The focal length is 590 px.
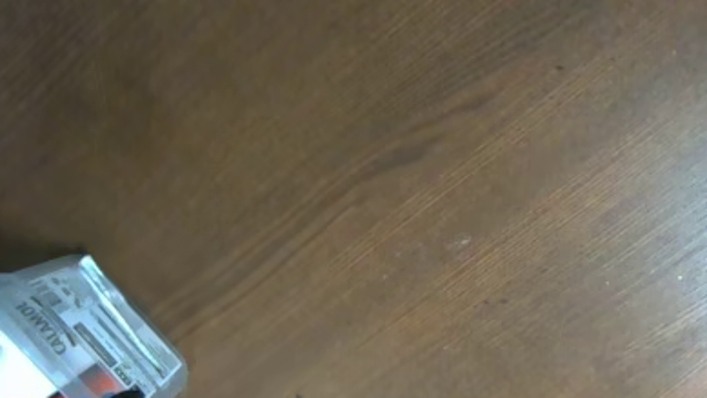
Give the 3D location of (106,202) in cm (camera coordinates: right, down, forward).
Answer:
(-15.5, 0.2, 40.2)

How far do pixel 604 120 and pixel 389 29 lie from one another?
13.9cm

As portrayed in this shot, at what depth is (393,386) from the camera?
38.9cm

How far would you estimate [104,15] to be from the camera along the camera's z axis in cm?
38.0

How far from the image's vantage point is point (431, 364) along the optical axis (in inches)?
15.03

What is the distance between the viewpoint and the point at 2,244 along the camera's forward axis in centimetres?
42.0

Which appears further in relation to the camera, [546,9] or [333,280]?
[333,280]

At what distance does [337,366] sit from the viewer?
15.50 inches

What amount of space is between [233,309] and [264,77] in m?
0.151

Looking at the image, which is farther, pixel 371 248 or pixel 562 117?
pixel 371 248

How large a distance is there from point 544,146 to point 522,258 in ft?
0.235

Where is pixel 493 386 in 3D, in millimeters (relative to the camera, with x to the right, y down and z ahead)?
(92, 123, 377)

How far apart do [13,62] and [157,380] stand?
0.706 ft

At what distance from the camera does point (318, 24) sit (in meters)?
0.358

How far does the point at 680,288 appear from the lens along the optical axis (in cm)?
34.4

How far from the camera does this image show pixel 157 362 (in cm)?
38.5

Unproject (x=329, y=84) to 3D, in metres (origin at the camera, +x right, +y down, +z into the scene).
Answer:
(-0.013, -0.069, 0.362)

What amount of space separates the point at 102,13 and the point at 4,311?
0.180 m

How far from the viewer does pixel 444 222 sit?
364mm

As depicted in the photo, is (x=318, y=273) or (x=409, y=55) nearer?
(x=409, y=55)

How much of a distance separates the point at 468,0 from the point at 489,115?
0.222ft
